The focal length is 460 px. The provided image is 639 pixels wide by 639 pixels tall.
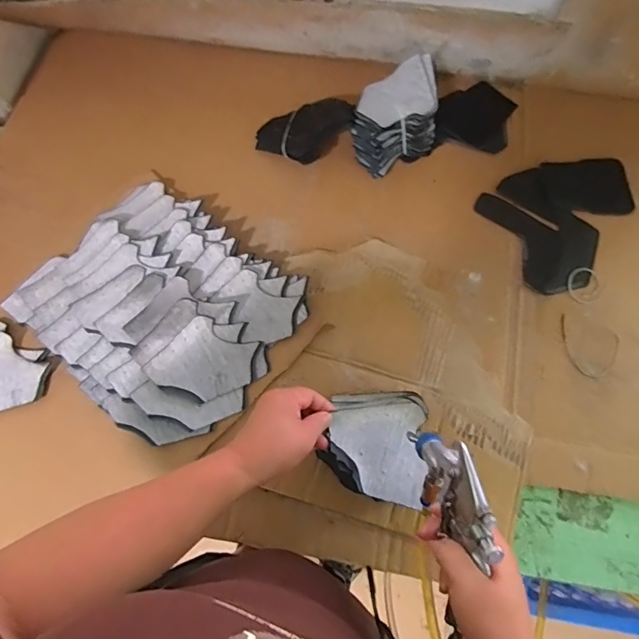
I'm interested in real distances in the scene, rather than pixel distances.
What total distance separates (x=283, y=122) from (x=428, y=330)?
0.38 metres

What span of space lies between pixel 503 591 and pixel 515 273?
42.6cm

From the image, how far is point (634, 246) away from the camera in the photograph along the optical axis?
2.101 feet

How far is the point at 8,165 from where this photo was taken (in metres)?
0.71

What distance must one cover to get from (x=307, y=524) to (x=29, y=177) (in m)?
0.66

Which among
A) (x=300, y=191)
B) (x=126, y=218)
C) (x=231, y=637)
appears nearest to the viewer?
(x=231, y=637)

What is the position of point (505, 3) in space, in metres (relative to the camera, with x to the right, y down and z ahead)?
(0.270, -0.460, 0.667)

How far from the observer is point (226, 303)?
0.60m

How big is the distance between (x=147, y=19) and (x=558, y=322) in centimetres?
75.0

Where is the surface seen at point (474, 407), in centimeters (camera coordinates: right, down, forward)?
(19.9, 11.3, 59.0)

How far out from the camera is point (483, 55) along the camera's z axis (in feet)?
2.23

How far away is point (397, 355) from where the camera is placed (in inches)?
24.20

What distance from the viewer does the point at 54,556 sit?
33.4 cm

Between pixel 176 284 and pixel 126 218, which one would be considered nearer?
pixel 176 284

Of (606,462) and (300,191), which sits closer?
(606,462)

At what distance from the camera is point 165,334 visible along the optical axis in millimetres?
594

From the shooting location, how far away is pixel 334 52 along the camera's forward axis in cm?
74.8

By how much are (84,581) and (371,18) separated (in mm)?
724

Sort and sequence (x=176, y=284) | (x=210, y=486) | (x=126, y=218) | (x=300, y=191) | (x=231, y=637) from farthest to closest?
1. (x=300, y=191)
2. (x=126, y=218)
3. (x=176, y=284)
4. (x=210, y=486)
5. (x=231, y=637)

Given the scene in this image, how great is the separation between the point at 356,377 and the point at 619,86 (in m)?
0.63

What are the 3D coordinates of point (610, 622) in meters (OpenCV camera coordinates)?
(0.482, 0.501, 0.759)

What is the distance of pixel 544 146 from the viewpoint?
2.337 feet

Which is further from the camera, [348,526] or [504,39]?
[504,39]
